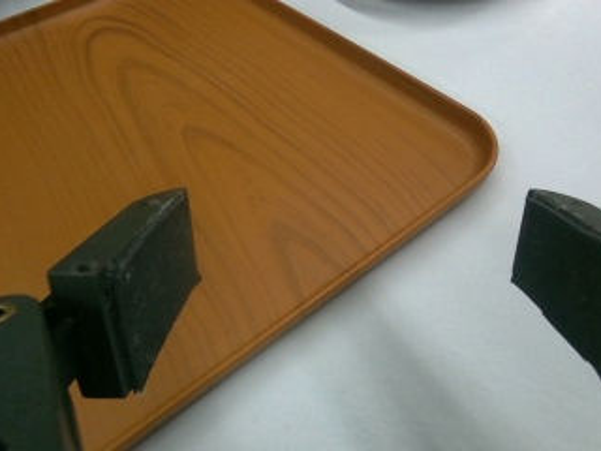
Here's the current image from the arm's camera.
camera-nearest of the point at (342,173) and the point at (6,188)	the point at (342,173)
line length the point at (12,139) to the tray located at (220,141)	140mm
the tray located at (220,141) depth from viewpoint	240mm
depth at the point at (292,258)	183mm
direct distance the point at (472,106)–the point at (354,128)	71mm
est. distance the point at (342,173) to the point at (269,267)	63mm
